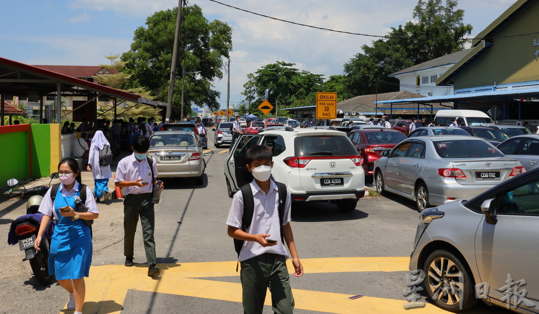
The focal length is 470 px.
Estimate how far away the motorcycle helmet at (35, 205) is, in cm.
606.2
